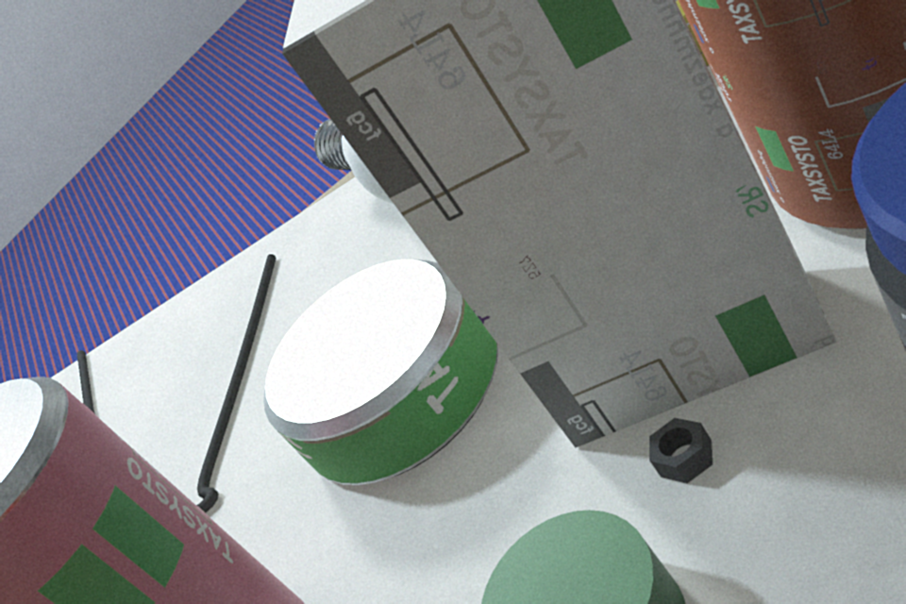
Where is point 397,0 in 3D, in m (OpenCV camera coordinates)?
(-0.013, -0.069, 0.250)

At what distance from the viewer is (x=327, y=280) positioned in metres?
0.504

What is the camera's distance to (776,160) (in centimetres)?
33.9

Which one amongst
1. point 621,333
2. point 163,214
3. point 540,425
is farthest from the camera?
point 163,214

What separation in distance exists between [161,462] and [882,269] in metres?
0.342

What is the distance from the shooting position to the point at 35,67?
323.3 cm

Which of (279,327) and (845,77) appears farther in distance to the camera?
(279,327)

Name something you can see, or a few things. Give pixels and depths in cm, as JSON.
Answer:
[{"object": "nut", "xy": [676, 440], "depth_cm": 32.0}]

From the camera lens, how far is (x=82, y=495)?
0.895 ft

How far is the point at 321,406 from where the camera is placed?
37.1cm

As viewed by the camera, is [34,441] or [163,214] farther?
[163,214]

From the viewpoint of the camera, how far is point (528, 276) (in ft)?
0.987

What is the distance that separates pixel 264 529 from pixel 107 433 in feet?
0.391

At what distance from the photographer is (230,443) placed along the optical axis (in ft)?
1.481

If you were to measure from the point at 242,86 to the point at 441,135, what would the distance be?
2942 mm

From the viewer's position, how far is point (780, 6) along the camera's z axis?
289 millimetres

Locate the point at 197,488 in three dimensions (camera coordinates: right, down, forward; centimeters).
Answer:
(-10.2, 7.4, 43.2)

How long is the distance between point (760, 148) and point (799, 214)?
1.08 inches
